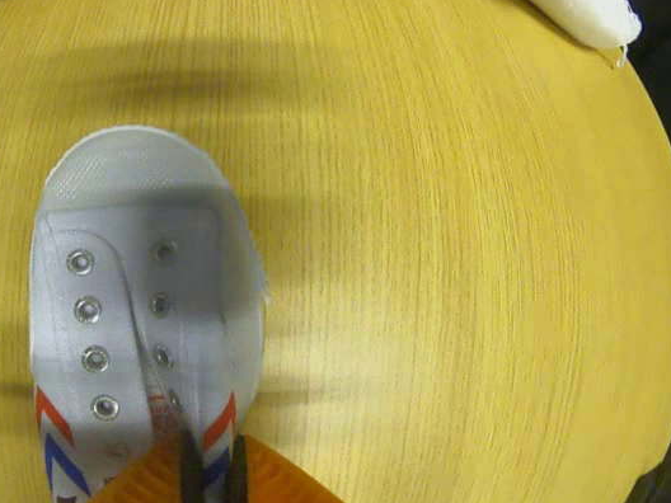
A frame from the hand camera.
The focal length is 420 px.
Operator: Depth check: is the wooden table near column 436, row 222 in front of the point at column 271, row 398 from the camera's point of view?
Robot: no
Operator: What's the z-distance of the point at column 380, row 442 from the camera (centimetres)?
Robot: 16.1
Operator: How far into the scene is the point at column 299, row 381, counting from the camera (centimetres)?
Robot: 15.8
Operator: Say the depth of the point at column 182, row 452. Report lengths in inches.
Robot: 4.3
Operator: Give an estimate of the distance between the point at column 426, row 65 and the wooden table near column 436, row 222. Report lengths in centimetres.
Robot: 10.0
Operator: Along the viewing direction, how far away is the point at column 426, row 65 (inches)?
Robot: 7.9
